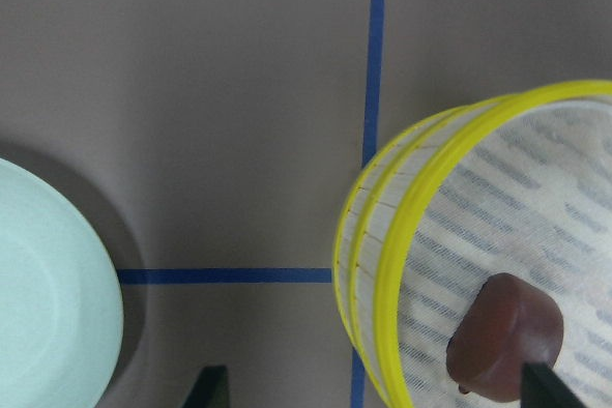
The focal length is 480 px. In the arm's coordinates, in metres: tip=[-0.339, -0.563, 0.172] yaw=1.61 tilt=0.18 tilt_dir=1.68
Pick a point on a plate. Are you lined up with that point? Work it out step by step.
Plate: pixel (60, 299)
Where the gripper would land: (308, 264)
Error right in the picture ≈ -0.159 m
Error up in the picture ≈ -0.015 m
Picture right, in the arm's axes = (cos(yaw), sin(yaw)) = (cos(1.61), sin(1.61)) = (-0.039, 0.999)
Picture up, in the arm's axes = (-sin(yaw), cos(yaw)) = (-0.999, -0.039)
Move = error right × picture right + error up × picture up = -0.159 × (-0.039, 0.999) + (-0.015) × (-0.999, -0.039) = (0.021, -0.158) m
New position = tip + move = (-0.339, -0.563) + (0.021, -0.158) = (-0.318, -0.721) m
Distance to move = √(0.021² + (-0.158)²) = 0.159 m
Lined up (within 0.02 m)? 0.159 ≥ 0.02, so no
